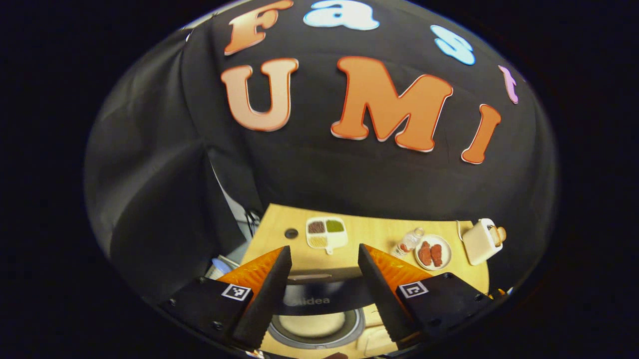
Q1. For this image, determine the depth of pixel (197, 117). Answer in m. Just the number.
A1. 0.549

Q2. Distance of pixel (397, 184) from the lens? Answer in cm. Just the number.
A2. 55.8

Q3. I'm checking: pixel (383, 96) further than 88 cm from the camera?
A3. Nope

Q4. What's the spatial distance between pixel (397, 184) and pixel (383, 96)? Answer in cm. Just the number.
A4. 36.4

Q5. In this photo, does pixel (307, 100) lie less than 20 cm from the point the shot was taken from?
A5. Nope

